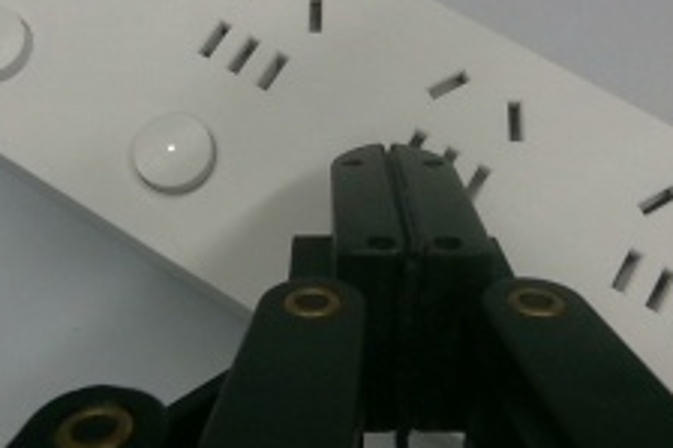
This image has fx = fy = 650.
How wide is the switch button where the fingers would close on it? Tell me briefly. It's about 0.014m across.
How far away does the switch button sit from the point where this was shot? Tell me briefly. About 0.115m from the camera.
